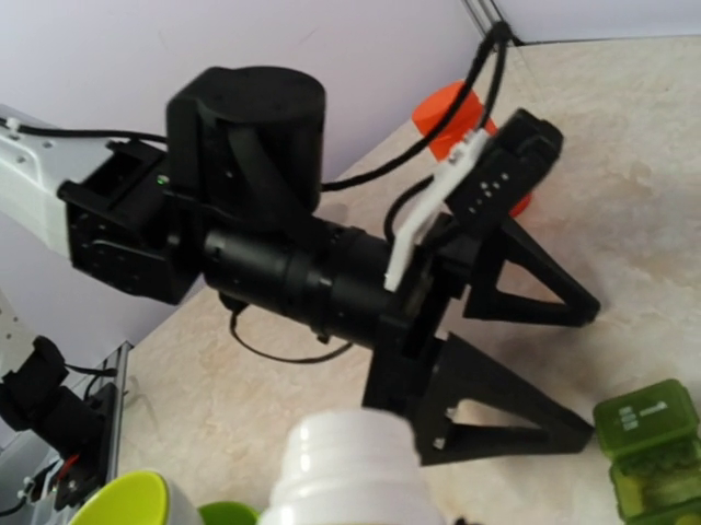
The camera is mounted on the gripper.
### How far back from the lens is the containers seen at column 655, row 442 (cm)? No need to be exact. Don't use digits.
Twenty centimetres.

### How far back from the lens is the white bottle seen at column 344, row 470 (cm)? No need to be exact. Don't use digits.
Nine centimetres.

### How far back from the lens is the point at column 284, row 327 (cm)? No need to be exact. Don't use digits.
Fifty-three centimetres.

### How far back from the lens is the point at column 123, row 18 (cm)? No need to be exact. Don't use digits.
Sixty-seven centimetres.

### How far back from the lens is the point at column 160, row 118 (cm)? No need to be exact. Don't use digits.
Seventy-two centimetres.

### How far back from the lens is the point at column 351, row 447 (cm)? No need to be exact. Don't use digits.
Nine centimetres.

